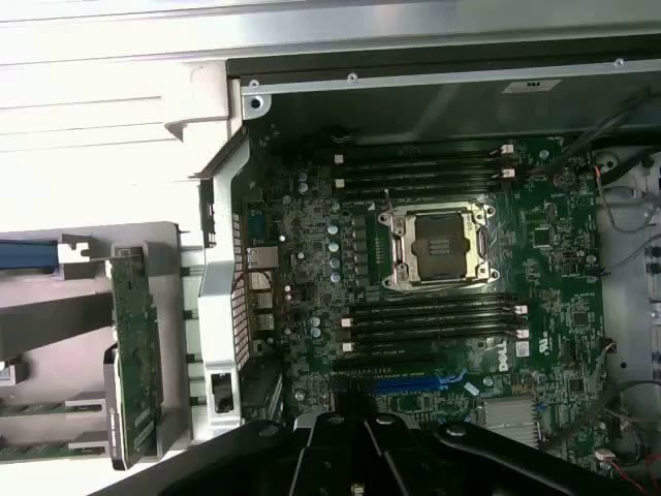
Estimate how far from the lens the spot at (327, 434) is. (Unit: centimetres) 9.8
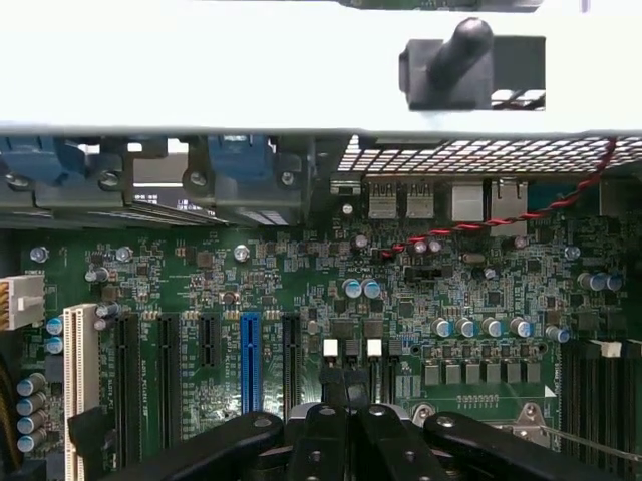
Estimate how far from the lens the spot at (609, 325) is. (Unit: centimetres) 20.0
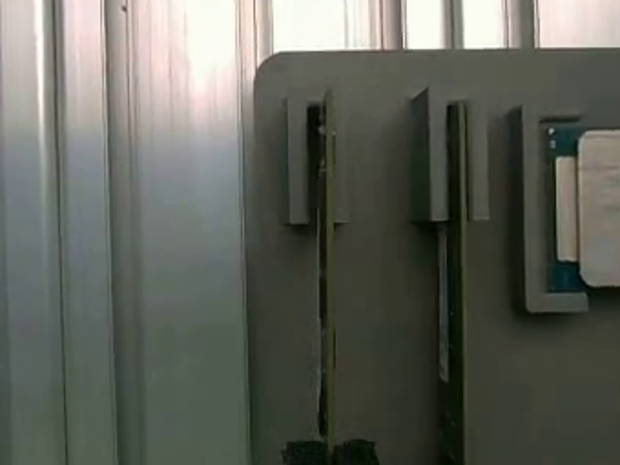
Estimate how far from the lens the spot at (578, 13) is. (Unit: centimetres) 21.5
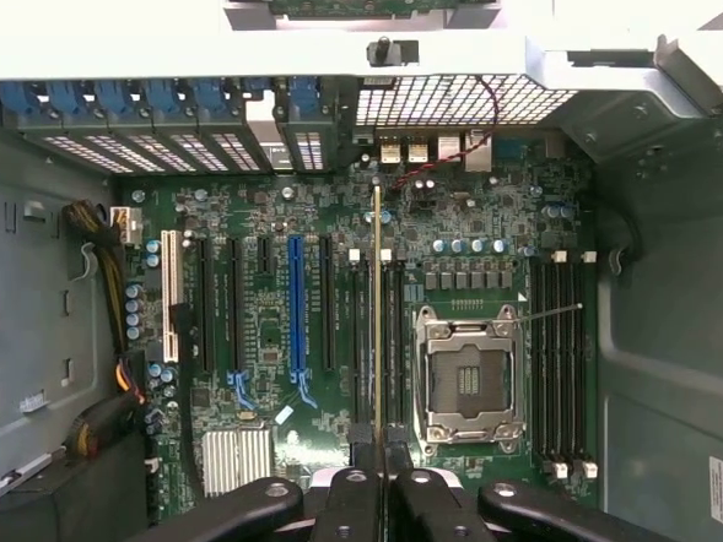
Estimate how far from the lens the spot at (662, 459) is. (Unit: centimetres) 27.5
